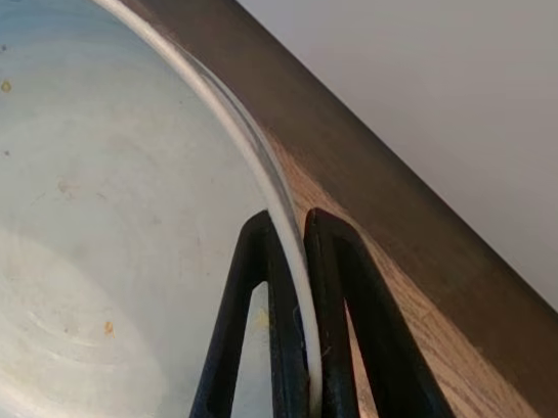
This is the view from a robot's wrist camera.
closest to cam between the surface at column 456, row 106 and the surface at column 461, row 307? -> The surface at column 456, row 106
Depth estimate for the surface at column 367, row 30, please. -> 24.9 inches
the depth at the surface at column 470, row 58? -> 21.2 inches
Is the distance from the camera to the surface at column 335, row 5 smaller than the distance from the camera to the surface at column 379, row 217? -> Yep
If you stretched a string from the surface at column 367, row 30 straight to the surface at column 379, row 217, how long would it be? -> 10.1 inches
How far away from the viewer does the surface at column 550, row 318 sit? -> 30.1 inches
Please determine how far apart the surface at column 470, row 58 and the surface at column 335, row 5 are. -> 6.6 inches
